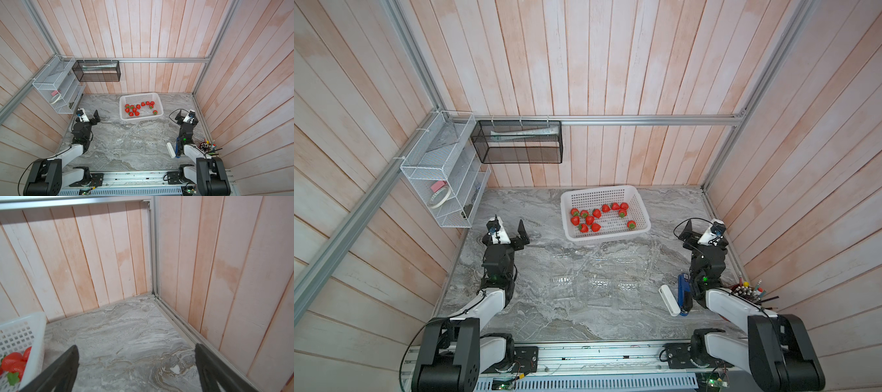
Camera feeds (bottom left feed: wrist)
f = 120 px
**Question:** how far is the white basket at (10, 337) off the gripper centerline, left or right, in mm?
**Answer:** Lining my fingers up with the white basket at (10, 337) takes a sideways move of 345 millimeters to the left.

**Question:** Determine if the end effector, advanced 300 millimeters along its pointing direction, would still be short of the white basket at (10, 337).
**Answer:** No.

